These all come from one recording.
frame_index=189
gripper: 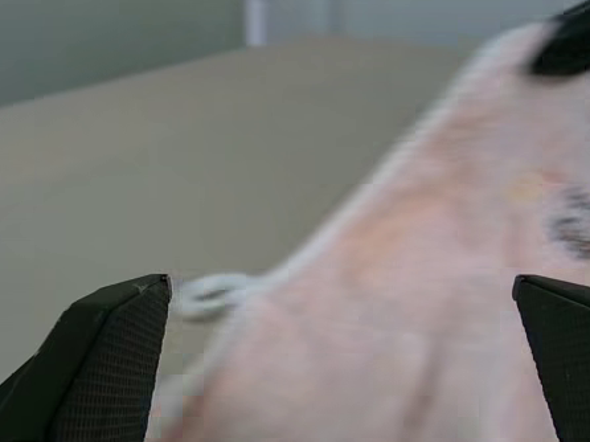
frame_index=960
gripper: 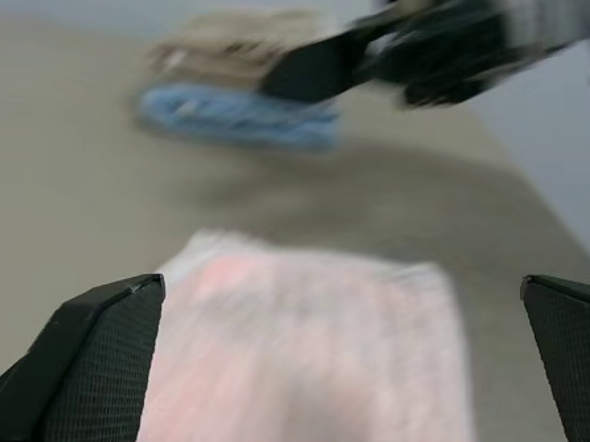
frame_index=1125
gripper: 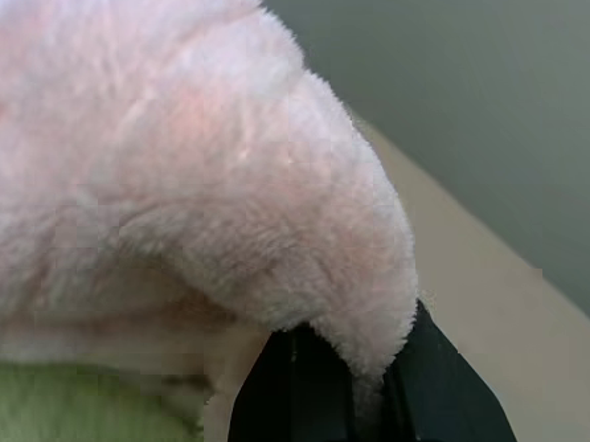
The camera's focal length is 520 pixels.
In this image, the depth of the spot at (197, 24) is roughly 65 millimetres.
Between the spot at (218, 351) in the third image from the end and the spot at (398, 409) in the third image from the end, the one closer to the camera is the spot at (398, 409) in the third image from the end.
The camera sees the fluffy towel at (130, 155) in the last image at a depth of 60 millimetres.
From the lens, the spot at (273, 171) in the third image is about 61 millimetres away.
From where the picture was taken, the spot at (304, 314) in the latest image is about 66 millimetres away.
